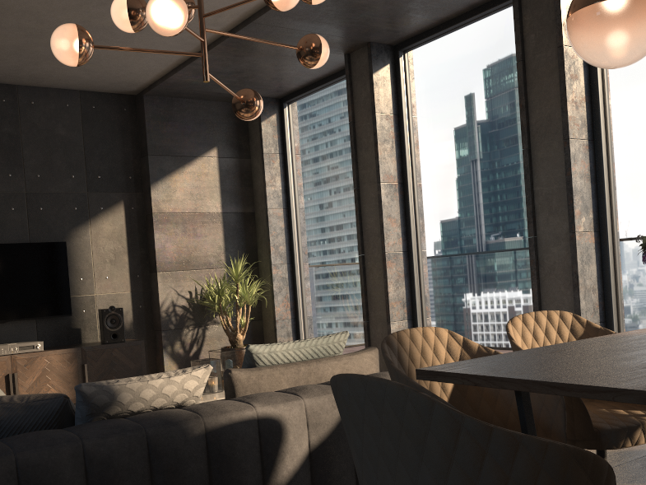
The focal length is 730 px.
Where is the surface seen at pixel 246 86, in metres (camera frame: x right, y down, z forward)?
(-0.78, -1.57, 7.48)

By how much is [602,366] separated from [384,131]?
4764 millimetres

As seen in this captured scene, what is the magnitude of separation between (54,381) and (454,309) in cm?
359

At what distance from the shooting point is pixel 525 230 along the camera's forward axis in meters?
5.39

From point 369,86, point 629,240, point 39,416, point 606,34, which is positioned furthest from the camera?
point 369,86

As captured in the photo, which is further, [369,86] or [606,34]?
[369,86]

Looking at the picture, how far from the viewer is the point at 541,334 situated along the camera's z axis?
2870mm

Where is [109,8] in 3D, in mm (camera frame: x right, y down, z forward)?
(-1529, -1664, 5317)

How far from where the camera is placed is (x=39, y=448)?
221cm

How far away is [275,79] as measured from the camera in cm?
729

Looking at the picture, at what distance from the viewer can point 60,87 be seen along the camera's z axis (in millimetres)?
7202

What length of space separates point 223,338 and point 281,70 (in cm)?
285

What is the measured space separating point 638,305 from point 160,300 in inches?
182

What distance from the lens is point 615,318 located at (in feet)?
15.6

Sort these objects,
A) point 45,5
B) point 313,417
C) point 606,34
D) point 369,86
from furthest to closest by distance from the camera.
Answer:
point 369,86, point 45,5, point 313,417, point 606,34

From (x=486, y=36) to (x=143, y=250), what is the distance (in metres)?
4.01

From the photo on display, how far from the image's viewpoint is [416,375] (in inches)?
76.9

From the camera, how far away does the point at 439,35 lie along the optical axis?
19.9 ft

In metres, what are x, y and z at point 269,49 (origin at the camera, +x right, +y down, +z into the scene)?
(-0.46, -1.64, 6.35)

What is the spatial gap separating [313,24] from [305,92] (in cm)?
183

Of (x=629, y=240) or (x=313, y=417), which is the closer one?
(x=313, y=417)

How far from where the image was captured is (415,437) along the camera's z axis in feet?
4.36

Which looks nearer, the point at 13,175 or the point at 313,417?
the point at 313,417
